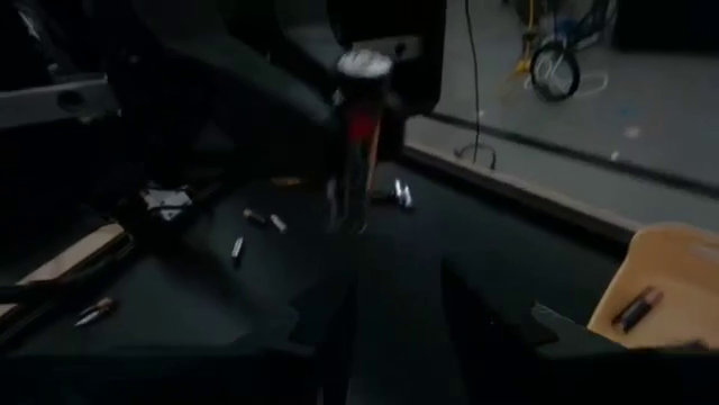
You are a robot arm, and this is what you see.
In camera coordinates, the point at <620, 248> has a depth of 14.1in.
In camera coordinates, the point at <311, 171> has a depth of 3.3in.
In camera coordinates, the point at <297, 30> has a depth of 4.4in.
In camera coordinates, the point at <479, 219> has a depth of 17.4in.
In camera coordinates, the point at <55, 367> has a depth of 1.4in.
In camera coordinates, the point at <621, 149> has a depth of 60.8in.
